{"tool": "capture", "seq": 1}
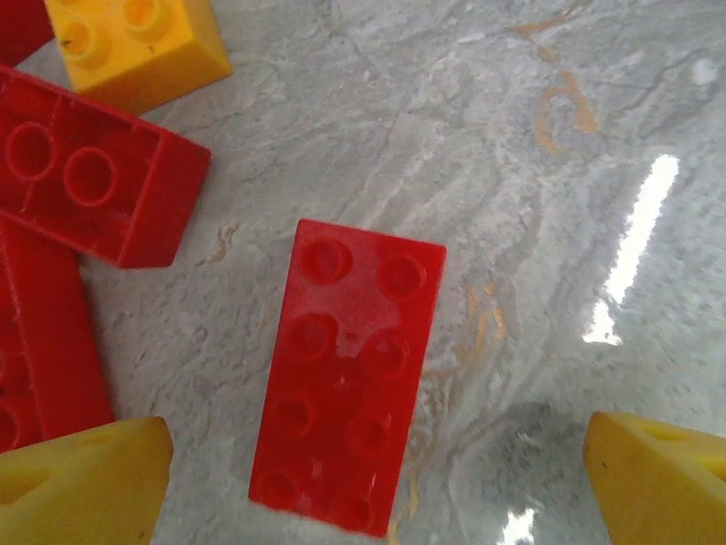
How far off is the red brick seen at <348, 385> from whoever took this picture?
9.2 cm
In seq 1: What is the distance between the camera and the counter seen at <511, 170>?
10.4 cm
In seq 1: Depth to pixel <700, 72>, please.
9.7 cm
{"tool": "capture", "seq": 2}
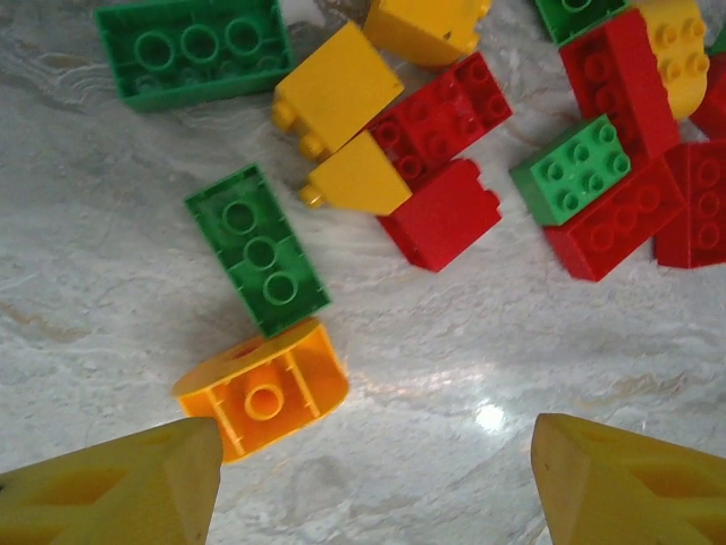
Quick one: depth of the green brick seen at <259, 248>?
17.9 cm
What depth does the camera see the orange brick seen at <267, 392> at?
16.8 cm
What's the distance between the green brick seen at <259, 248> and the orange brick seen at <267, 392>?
5.6 cm
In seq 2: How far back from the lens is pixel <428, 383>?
22.4 cm
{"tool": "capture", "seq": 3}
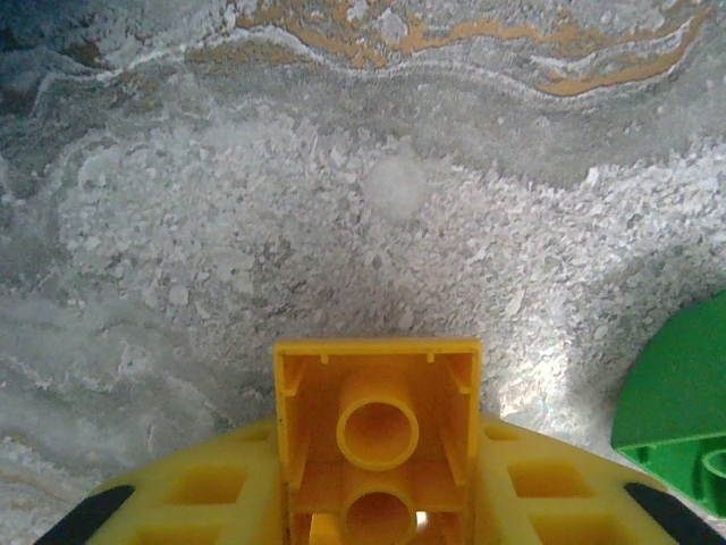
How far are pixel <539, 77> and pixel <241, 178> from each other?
6.0 cm
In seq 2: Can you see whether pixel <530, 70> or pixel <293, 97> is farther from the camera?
Pixel <530, 70>
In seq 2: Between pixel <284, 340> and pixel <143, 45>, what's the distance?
11.8 cm
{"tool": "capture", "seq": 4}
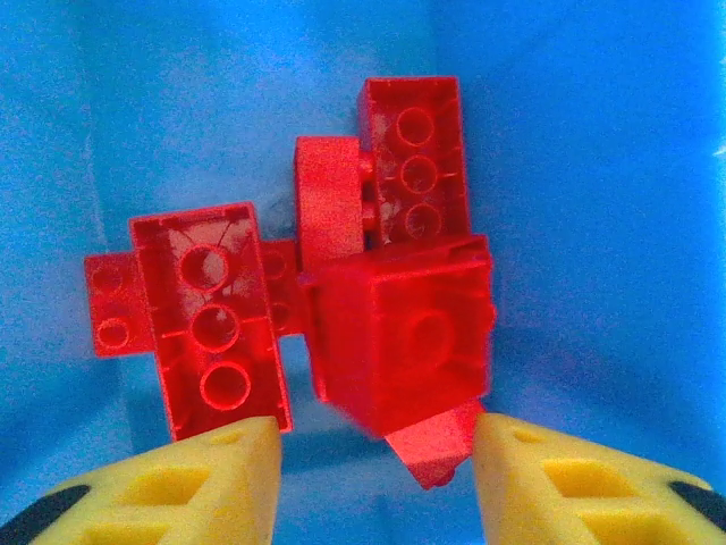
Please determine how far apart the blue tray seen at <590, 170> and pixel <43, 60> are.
15.2 cm
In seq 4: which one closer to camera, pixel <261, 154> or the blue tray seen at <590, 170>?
The blue tray seen at <590, 170>
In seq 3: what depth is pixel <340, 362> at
8.1 cm
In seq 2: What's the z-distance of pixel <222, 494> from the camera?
20.6 cm
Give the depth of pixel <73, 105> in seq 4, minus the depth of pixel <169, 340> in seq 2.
-5.0 cm
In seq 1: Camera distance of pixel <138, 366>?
12.1 cm
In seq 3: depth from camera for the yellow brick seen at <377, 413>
8.2 cm
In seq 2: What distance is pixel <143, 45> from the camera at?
15.8 cm
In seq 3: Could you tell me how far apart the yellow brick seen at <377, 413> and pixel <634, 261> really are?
6.2 cm
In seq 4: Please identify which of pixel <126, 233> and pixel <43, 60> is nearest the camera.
Pixel <43, 60>
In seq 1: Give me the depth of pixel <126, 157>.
10.0 cm
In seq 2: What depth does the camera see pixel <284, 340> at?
17.2 cm
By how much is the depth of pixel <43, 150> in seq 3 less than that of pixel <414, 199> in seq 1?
2.6 cm
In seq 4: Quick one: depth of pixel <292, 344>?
16.5 cm
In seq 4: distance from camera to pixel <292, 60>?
16.1 cm
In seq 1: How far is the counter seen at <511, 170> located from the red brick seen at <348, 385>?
6.2 cm
